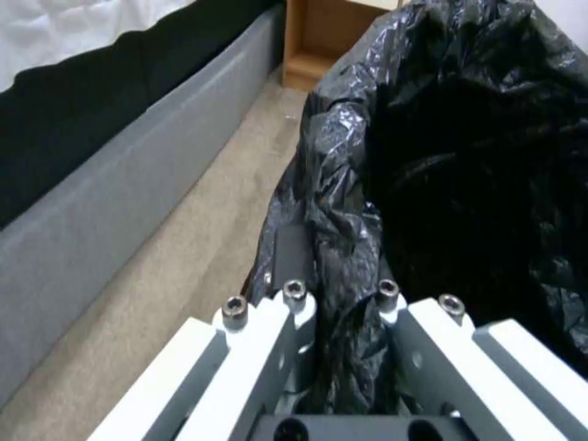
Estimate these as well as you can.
* **estimated depth of the spot at pixel (361, 313):** 94mm
* **estimated depth of the spot at pixel (188, 240):** 654mm
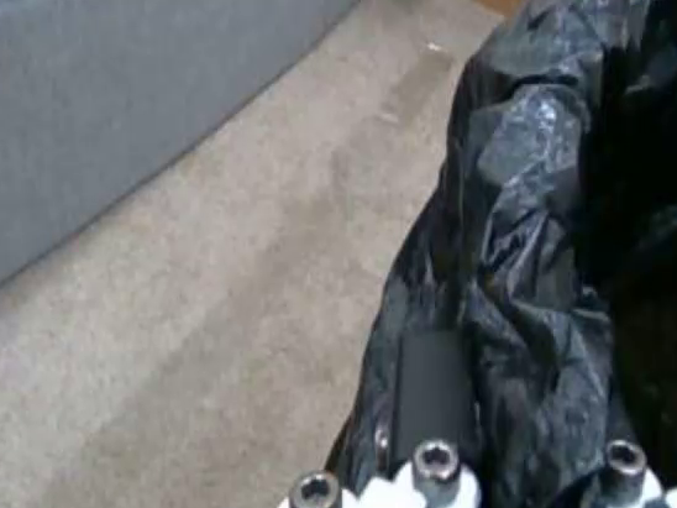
* **estimated depth of the spot at pixel (9, 334):** 533mm
* **estimated depth of the spot at pixel (190, 55):** 666mm
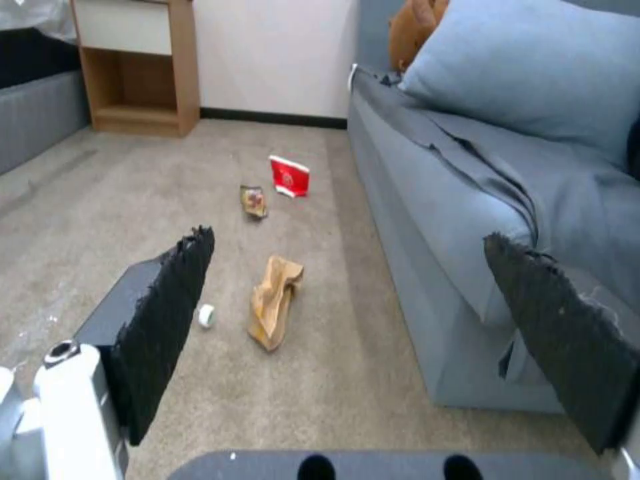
* **estimated depth of the spot at pixel (383, 89):** 988mm
* **estimated depth of the spot at pixel (203, 183):** 1174mm
